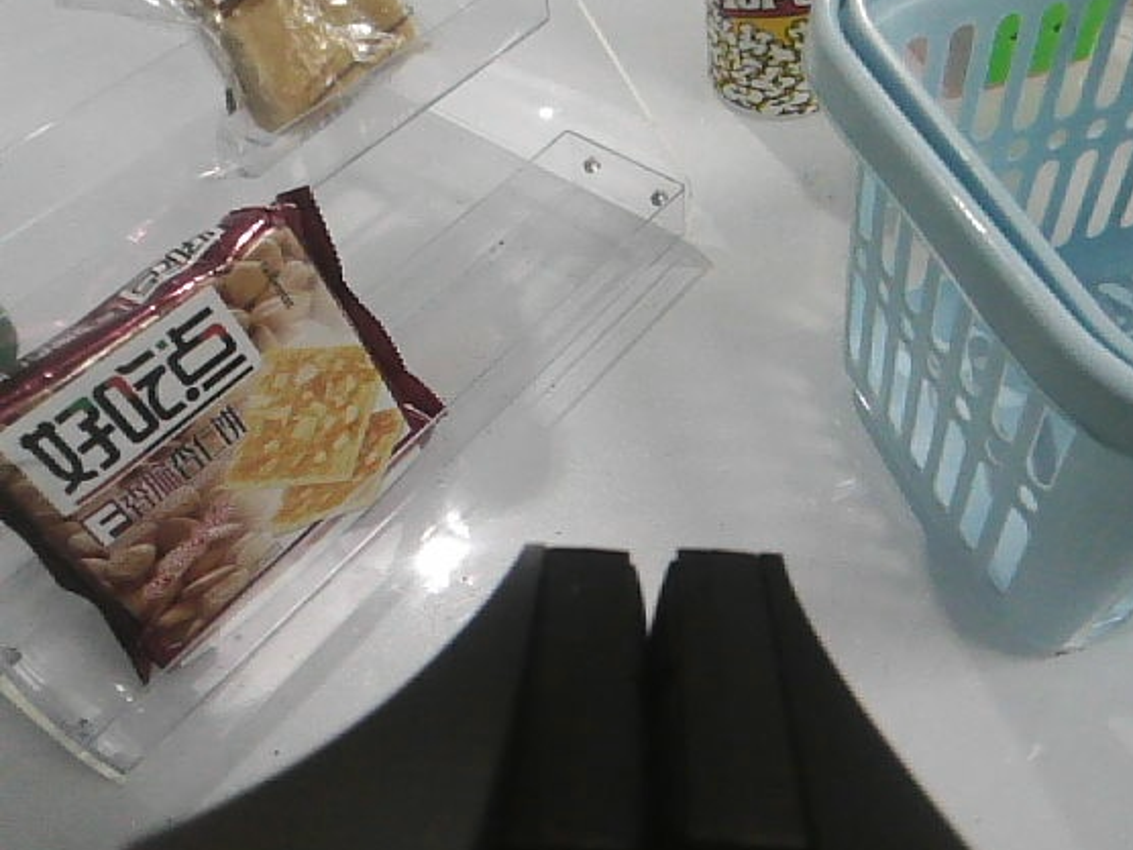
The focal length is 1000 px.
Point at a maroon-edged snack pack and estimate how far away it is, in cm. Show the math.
Position in the image: (229, 408)
Endpoints: (111, 300), (301, 536)
Apparent span = √((301 − 111)² + (536 − 300)²) = 303 px
Actual span ≈ 11.0 cm
Depth = focal length × actual span / apparent span = 1000 × 11.0 / 303 = 36.3 cm
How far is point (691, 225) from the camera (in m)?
0.53
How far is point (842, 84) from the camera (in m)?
0.30
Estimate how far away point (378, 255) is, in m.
0.52
